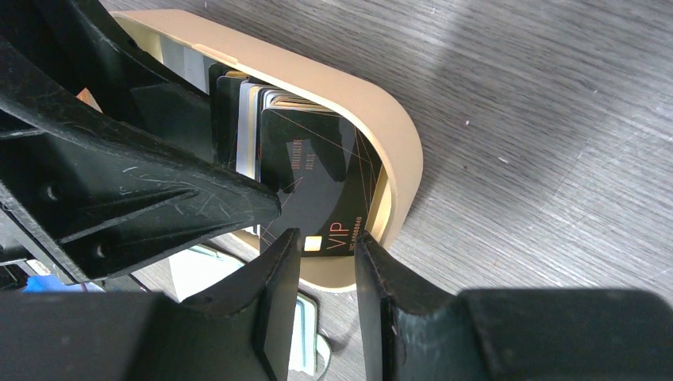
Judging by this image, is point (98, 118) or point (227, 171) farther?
point (227, 171)

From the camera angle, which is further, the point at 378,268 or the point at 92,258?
the point at 92,258

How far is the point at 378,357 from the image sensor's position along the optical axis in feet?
0.24

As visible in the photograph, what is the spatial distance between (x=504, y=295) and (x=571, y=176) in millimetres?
126

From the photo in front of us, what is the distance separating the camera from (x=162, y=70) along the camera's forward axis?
0.15 meters

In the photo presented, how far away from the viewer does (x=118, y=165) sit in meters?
0.12

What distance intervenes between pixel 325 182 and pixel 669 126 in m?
0.12

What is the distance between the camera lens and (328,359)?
0.27 m

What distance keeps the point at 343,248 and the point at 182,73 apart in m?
0.13

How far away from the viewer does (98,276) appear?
5.15 inches

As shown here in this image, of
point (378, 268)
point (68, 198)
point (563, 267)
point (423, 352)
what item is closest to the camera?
point (423, 352)

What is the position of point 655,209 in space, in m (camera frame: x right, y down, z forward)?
(0.117, 0.005, 0.123)

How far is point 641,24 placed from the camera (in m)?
0.10

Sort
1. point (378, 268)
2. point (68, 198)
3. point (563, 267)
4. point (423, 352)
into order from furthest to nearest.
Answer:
point (563, 267)
point (68, 198)
point (378, 268)
point (423, 352)

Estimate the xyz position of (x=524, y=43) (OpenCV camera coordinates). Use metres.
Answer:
(0.068, -0.054, 0.121)

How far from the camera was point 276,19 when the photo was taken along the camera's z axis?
167mm

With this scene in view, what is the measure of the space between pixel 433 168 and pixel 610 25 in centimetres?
7.9

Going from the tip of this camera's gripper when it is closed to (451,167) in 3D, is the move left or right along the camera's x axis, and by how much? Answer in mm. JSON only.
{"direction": "right", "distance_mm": 57}

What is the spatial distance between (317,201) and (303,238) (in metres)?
0.02

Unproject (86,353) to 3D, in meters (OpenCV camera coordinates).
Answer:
(-0.022, 0.014, 0.030)

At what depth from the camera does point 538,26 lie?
116 mm

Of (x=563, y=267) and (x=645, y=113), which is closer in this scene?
(x=645, y=113)

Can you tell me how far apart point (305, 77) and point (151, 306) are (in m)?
0.12

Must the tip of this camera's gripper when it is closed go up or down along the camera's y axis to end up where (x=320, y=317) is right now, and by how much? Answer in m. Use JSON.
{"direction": "down", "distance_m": 0.077}

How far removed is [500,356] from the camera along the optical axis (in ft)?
0.10

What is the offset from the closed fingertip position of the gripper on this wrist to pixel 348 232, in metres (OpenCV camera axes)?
(0.011, 0.002, 0.028)

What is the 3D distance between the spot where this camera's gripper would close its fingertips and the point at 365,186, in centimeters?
3.2
